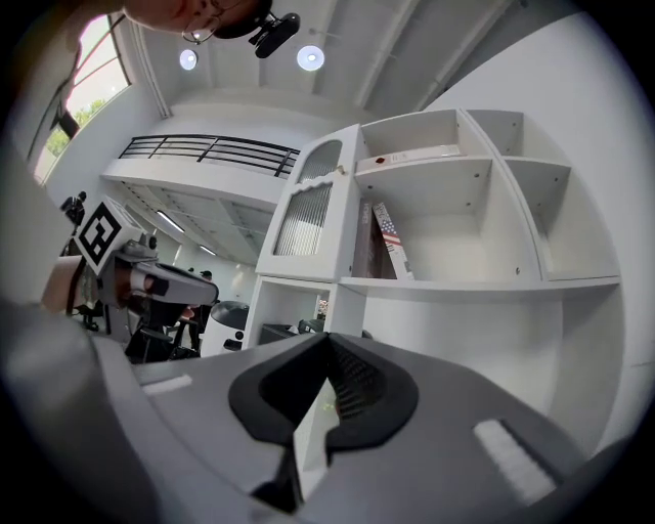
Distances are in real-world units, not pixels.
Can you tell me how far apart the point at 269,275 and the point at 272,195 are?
1918 mm

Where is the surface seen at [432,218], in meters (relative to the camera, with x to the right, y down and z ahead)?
(0.378, -0.150, 0.494)

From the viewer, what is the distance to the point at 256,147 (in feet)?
7.78

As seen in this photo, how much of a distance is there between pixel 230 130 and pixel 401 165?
3.82 m

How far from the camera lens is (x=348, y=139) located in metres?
0.49

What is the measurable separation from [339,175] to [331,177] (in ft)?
0.10

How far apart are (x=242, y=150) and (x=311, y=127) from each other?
1.38 meters

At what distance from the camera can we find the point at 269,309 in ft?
1.62

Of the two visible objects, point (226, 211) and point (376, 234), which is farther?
point (226, 211)

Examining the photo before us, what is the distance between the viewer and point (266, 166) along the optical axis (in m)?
2.31

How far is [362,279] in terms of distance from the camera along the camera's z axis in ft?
1.02

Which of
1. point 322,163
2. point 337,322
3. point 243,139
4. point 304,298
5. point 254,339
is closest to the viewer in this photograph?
point 337,322

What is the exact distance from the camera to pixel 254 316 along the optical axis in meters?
0.44

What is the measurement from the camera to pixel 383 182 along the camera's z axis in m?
0.42

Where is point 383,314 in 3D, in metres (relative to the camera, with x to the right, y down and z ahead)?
(0.211, 0.214, 0.564)

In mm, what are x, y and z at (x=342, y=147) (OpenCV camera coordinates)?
(49, -409, 492)

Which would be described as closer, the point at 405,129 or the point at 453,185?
the point at 453,185

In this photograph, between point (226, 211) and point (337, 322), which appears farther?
point (226, 211)

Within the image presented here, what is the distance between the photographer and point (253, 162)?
231.0cm

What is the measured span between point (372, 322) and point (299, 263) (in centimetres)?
38.8

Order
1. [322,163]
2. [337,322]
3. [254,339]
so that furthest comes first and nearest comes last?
[322,163] → [254,339] → [337,322]

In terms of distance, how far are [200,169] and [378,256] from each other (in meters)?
3.02

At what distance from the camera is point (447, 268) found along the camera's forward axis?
16.67 inches
